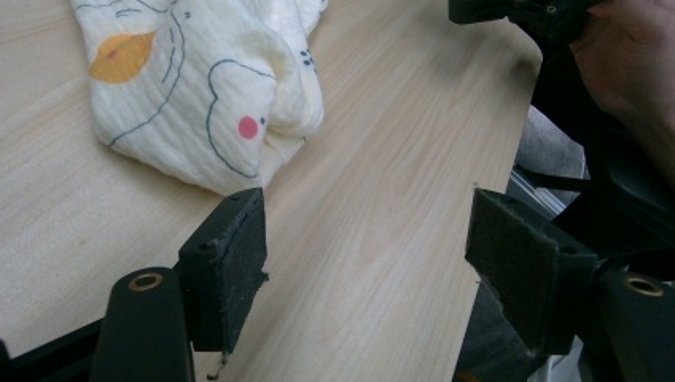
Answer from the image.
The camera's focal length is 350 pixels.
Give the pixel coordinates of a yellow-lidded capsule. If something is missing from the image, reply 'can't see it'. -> can't see it
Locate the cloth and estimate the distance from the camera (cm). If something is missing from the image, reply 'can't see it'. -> 207,88, 13.4 centimeters
